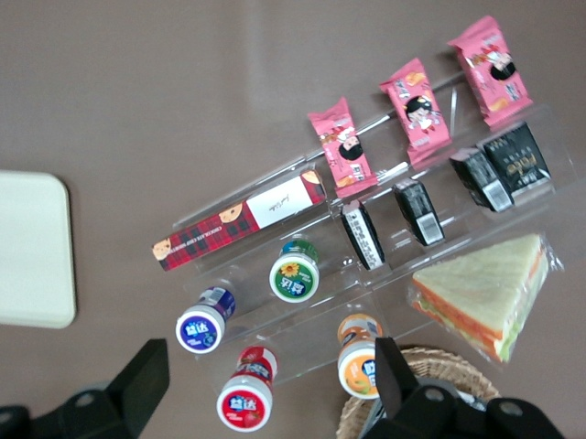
<question>If the image were rotated a full 360 degrees, which side would the sandwich be on, left or right?</question>
<answer>Right</answer>
<question>Splitting the photo down the middle, which half would be safe to throw away if the sandwich is needed, right or left?</question>
<answer>Left</answer>
